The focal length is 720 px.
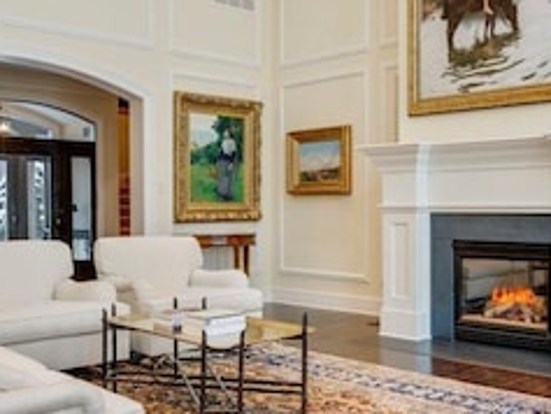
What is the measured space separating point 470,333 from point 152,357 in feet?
8.14

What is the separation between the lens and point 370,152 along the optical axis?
242 inches

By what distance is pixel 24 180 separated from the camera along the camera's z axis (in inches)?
438

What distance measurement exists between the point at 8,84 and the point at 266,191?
148 inches

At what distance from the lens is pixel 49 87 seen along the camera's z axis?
10.2m

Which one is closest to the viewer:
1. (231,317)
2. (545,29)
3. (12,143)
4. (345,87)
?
(231,317)

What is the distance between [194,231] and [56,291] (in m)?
2.37

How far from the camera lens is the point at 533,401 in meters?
3.85

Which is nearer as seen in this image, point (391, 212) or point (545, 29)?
point (545, 29)

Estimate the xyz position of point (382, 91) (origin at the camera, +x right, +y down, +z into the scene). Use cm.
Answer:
(109, -114, 711)

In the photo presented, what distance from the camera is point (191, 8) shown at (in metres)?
7.74

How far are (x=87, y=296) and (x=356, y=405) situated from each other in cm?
228

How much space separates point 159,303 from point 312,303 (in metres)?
2.60

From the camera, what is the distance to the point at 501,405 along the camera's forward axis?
380 cm

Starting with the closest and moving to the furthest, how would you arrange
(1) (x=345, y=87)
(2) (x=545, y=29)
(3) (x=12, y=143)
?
(2) (x=545, y=29), (1) (x=345, y=87), (3) (x=12, y=143)

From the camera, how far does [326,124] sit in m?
7.72

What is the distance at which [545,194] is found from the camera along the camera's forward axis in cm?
510

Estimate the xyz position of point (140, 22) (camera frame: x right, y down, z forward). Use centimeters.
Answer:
(-125, -178, 737)

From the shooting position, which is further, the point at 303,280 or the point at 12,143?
the point at 12,143

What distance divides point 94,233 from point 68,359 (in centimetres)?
656

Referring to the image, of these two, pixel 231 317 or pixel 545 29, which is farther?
pixel 545 29

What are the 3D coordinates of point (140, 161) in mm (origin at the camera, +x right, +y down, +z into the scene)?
(-1302, -446, 7613)

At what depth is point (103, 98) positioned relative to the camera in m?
10.9
